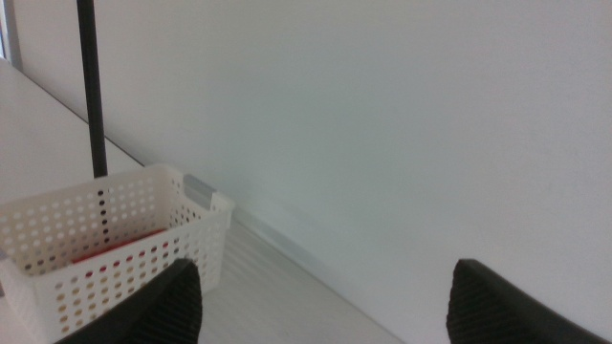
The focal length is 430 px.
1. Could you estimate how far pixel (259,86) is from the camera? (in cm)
Close to 67.3 cm.
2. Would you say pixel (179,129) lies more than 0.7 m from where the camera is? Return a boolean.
true
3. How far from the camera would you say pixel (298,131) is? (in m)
The camera is 0.640 m from pixel (298,131).
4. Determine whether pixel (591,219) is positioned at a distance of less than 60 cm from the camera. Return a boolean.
true
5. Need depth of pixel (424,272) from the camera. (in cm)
About 54.1 cm.
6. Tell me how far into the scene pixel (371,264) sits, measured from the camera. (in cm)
60.4 cm or so.
